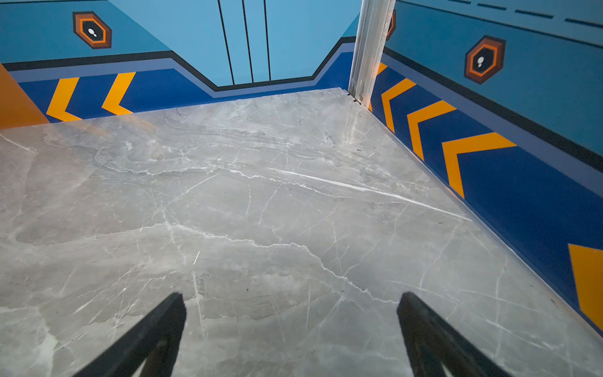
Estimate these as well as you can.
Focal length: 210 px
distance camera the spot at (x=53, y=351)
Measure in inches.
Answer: 5.8 in.
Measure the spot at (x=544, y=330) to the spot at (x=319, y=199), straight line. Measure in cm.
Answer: 19.7 cm.
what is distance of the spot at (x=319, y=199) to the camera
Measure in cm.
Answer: 24.2 cm.
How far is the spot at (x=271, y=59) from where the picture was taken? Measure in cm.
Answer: 40.6 cm.
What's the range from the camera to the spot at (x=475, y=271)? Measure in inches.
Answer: 7.3 in.
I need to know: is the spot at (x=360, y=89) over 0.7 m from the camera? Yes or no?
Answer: No.
